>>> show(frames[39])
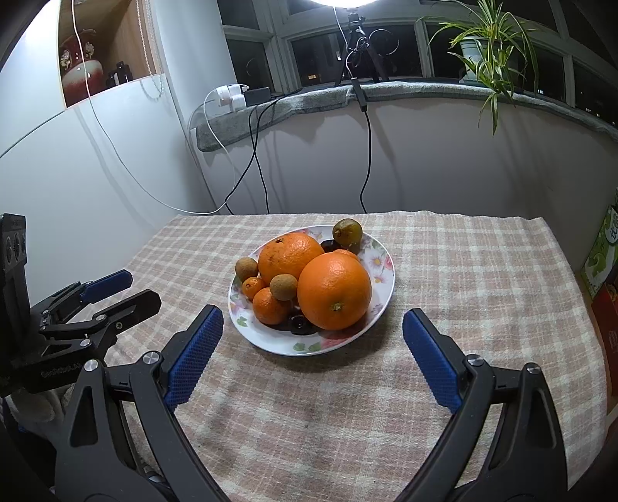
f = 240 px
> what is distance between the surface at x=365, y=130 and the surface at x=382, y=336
The surface at x=365, y=130 and the surface at x=382, y=336 sit about 0.383 meters from each other.
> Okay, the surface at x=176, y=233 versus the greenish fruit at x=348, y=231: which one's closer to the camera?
Between the surface at x=176, y=233 and the greenish fruit at x=348, y=231, the one closer to the camera is the greenish fruit at x=348, y=231.
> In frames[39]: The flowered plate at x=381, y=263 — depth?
The depth of the flowered plate at x=381, y=263 is 0.243 meters.
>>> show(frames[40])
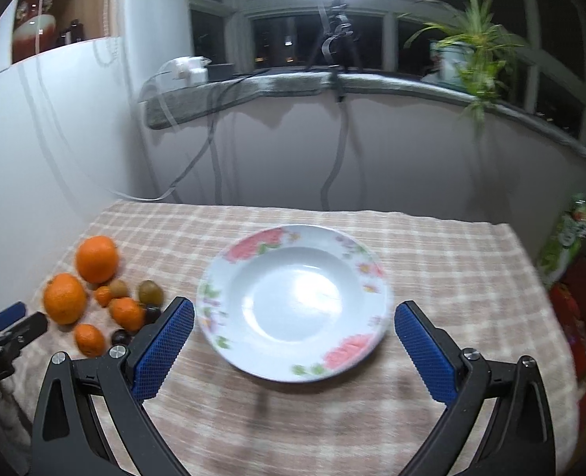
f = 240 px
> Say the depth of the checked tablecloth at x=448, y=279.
From the lens, the checked tablecloth at x=448, y=279 is about 0.245 meters away.
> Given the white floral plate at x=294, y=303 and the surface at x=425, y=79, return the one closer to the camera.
Between the surface at x=425, y=79 and the white floral plate at x=294, y=303, the nearer to the camera turns out to be the white floral plate at x=294, y=303.
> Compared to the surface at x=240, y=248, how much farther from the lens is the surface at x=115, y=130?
The surface at x=115, y=130 is farther from the camera than the surface at x=240, y=248 by 0.145 meters.
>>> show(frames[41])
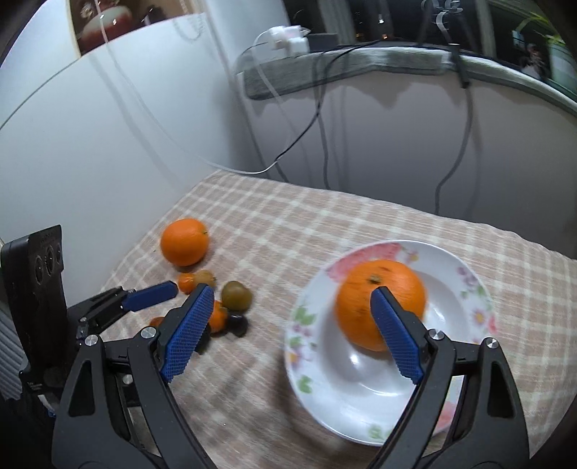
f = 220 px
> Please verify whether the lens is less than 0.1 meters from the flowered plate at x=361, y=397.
No
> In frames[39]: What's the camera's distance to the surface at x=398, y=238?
The surface at x=398, y=238 is at a depth of 0.309 meters.
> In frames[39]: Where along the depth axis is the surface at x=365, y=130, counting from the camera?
The surface at x=365, y=130 sits 0.424 meters from the camera.
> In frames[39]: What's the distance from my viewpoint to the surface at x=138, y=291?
The z-distance from the camera to the surface at x=138, y=291 is 0.330 meters.
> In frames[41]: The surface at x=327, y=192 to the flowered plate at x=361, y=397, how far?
From the surface at x=327, y=192 to the flowered plate at x=361, y=397 it is 0.273 meters.
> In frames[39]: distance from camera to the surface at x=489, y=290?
The camera is separated from the surface at x=489, y=290 by 0.205 meters.
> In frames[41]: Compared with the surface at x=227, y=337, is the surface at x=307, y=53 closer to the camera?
No
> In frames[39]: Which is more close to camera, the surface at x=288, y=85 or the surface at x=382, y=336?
Of the surface at x=382, y=336 and the surface at x=288, y=85, the one nearer the lens is the surface at x=382, y=336.
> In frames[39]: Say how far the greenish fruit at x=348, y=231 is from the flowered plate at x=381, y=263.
From the greenish fruit at x=348, y=231 to the flowered plate at x=381, y=263 it is 0.051 meters.
